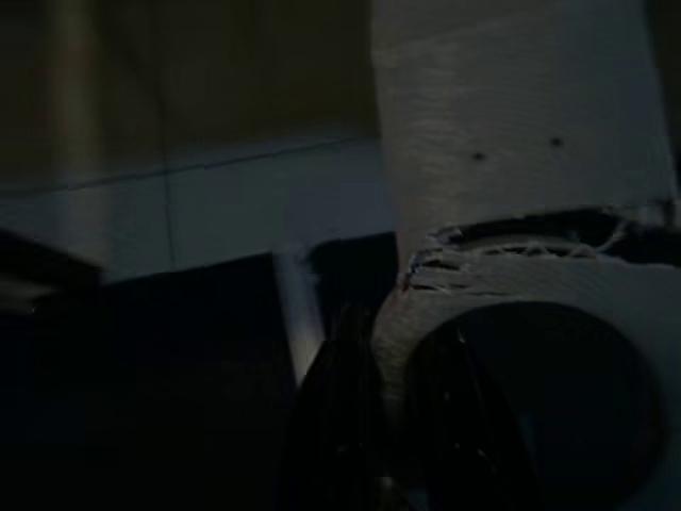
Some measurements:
In this picture, how far from the camera is the spot at [641, 433]?
8.2 centimeters.
The spot at [39, 59] or the spot at [331, 351], which one's closer?
The spot at [331, 351].
How far back from the lens is the spot at [641, 323]?
7.3 centimeters.
What's the depth of the spot at [443, 259] in this frame?
7.5 centimeters.
